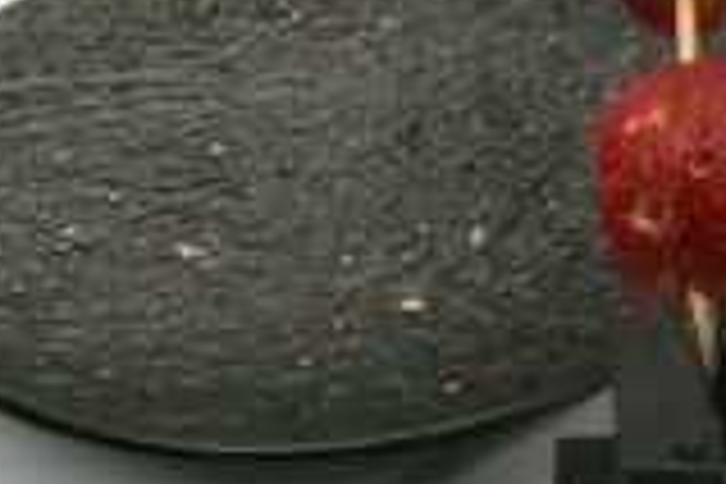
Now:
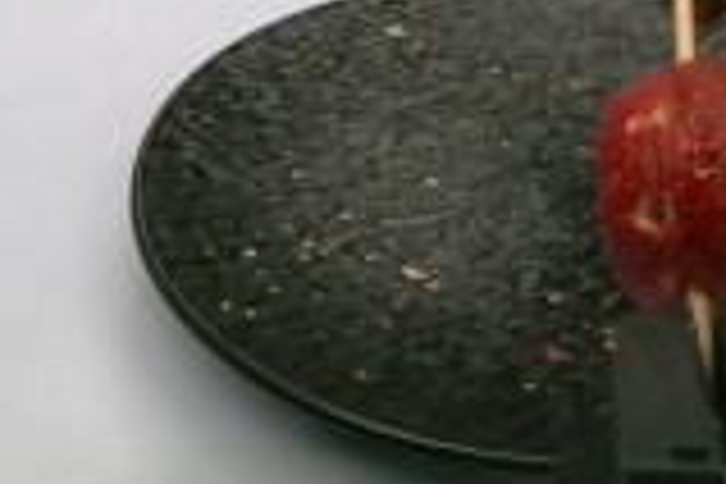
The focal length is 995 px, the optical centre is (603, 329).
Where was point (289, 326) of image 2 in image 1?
[29, 326]
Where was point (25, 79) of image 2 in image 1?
out of view
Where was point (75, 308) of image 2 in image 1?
out of view
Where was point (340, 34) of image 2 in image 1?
out of view
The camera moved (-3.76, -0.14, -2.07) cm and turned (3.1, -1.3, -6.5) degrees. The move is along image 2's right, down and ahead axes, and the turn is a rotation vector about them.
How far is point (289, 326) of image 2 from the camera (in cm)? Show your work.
In image 1: (29, 326)
Lens distortion: small
Corrected for the turn = (29, 326) rotated by (-3.1, 1.3, 6.5) degrees = (60, 317)
Disparity in x = 60 − 289 = -229 px
Pixels from centre = 60 − 603 = -543 px
Depth = (focal length × move right − pixels from centre × move ahead) / disparity = (995 × (-3.76) − (-543) × (-2.07)) / (-229) = (-3741.2 − 1124.01) / (-229) = -4865.21 / (-229) = 21.2 cm
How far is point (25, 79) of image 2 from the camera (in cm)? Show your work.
In image 1: out of view, so can't triangulate
Depth by eye ≈ 29.9 cm
